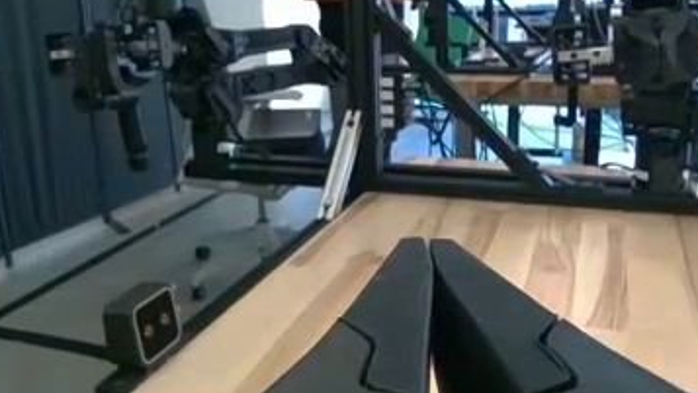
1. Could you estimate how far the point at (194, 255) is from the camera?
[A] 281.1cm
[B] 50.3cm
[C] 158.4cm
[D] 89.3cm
A
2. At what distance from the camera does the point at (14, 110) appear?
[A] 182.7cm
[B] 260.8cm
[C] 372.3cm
B
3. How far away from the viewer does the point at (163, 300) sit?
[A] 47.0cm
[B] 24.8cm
A
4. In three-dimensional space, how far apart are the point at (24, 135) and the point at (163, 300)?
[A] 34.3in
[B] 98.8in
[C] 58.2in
B
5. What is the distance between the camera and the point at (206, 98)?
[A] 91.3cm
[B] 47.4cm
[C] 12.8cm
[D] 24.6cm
A
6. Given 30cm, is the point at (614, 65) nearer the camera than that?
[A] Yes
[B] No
B
